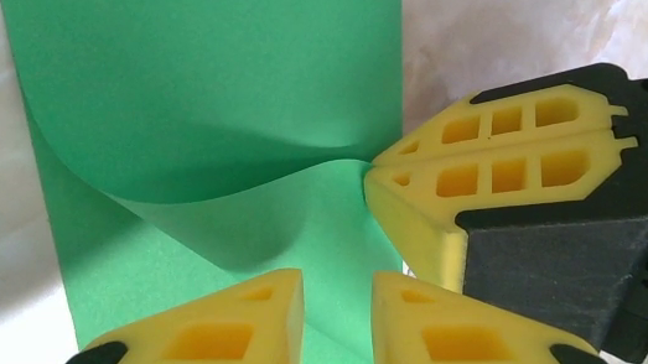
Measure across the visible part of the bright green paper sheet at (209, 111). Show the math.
Actual span ≈ 9.5 cm
Endpoints: (29, 111), (399, 111)
Span in pixels = 399 - 29 = 370 px
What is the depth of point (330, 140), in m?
0.13
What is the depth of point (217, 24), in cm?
10.9
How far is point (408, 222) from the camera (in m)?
0.11
